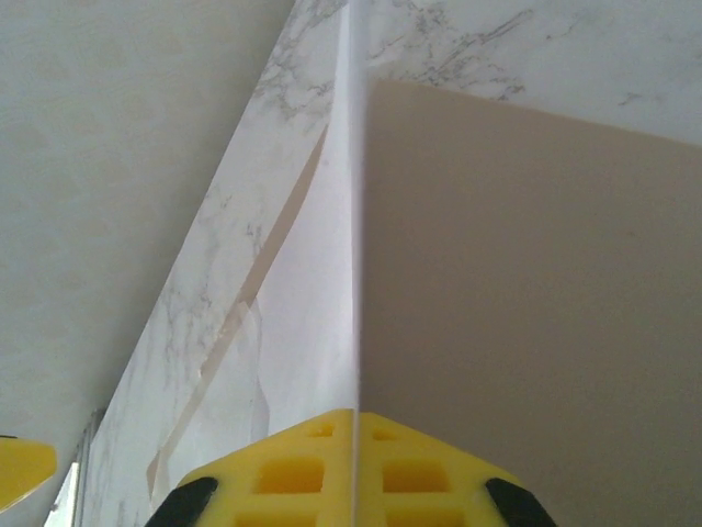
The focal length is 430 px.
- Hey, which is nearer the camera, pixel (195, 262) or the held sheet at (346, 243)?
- The held sheet at (346, 243)
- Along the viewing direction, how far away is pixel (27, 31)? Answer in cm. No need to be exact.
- Approx. 35 cm
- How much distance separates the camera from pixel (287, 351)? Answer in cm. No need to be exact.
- Approx. 21 cm
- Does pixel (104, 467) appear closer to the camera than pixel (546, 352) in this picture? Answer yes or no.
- No
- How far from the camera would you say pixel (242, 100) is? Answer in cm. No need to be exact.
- Approx. 44 cm
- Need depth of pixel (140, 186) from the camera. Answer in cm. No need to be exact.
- Approx. 44 cm
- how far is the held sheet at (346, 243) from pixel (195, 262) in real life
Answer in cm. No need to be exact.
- Approx. 23 cm
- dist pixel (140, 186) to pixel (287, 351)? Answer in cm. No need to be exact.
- Approx. 32 cm
